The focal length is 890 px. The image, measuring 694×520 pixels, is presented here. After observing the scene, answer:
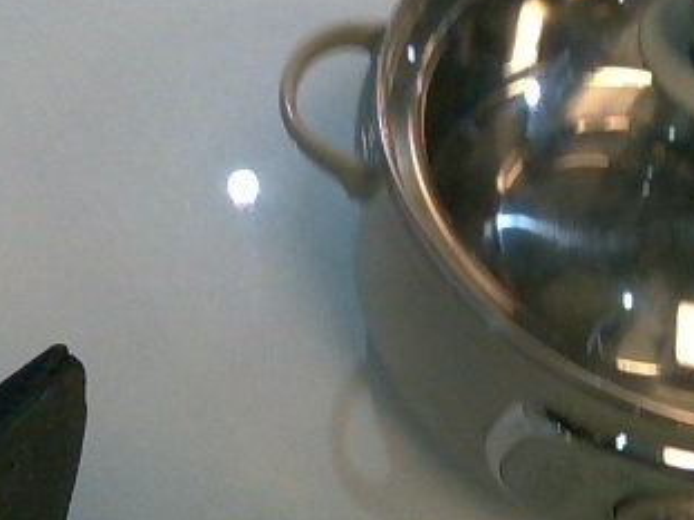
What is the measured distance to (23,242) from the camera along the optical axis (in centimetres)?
44.2

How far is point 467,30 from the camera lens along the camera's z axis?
0.334 m

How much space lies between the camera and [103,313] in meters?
0.422

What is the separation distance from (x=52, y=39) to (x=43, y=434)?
470 mm

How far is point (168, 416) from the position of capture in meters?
0.398

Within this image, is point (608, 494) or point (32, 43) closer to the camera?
point (608, 494)

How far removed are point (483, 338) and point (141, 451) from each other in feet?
0.623

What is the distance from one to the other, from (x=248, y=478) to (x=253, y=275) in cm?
9.7

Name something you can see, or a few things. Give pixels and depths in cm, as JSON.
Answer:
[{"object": "pot", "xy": [547, 387], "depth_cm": 25.1}]

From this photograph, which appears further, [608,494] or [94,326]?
[94,326]

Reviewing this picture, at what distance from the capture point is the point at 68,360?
0.320ft

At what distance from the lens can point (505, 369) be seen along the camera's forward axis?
263mm

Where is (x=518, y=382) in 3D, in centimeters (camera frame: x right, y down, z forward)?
(5.0, 3.5, 26.2)

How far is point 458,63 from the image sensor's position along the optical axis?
332 mm

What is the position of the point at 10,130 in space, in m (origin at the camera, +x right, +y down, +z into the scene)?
(-0.181, -0.070, 0.478)

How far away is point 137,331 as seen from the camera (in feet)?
1.371

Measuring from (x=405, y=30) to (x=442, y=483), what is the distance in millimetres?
189

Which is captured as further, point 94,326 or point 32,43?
point 32,43
